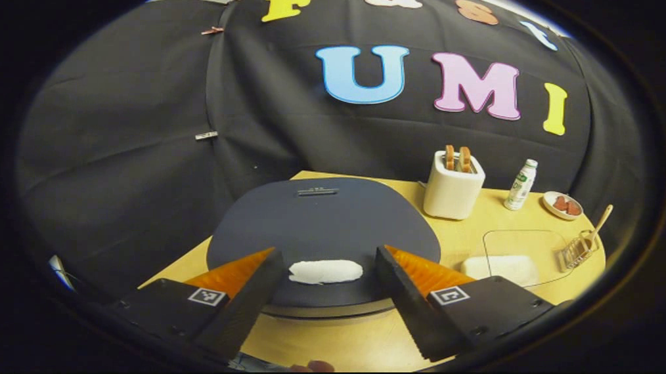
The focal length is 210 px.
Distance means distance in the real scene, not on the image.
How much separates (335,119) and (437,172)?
0.455 m

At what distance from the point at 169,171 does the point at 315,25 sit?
0.906 m

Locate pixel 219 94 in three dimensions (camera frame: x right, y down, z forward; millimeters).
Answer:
(-523, -473, 771)

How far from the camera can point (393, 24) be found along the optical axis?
488 millimetres

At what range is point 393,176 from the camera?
817 millimetres

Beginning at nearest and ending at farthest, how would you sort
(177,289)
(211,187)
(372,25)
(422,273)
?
(177,289) < (422,273) < (372,25) < (211,187)

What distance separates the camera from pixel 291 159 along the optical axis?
88.6cm

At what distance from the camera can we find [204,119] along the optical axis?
2.620 feet

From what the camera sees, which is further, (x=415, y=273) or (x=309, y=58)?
(x=309, y=58)

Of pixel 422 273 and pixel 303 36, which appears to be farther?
pixel 303 36

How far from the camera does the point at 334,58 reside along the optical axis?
2.005ft

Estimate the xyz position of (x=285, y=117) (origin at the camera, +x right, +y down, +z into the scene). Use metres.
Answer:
(-0.192, -0.318, 0.782)

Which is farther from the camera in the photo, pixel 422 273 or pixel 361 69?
pixel 361 69

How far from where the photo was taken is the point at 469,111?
595mm

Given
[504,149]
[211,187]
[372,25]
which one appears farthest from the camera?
[211,187]

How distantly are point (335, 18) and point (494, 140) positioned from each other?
2.610ft

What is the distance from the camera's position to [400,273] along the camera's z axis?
0.109 metres

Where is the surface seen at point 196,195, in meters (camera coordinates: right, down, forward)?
(-0.675, 0.057, 0.876)

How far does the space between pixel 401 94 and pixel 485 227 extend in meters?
0.552

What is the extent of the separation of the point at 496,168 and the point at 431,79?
0.489 metres

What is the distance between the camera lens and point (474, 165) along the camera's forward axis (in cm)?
43.2

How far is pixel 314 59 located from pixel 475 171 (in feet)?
2.195

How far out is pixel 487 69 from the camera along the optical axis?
0.479 metres
